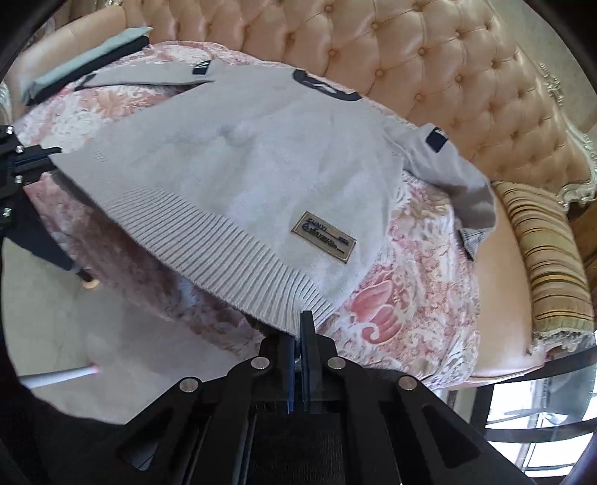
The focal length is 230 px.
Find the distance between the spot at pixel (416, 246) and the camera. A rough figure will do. Approximately 0.24 m.
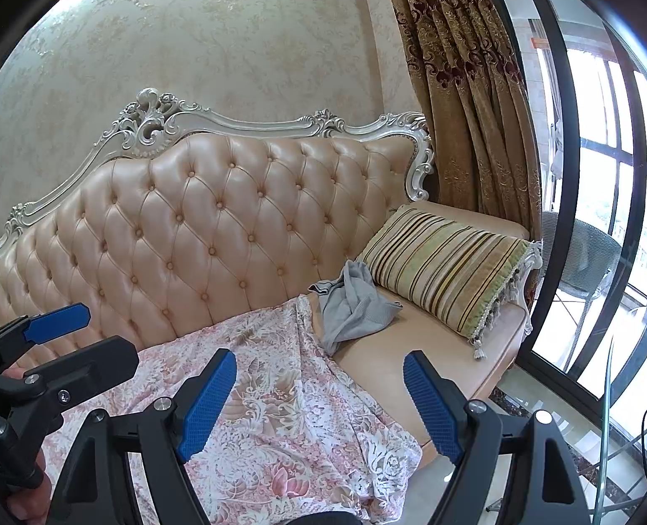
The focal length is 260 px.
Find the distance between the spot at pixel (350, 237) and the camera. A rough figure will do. Approximately 0.96 m.
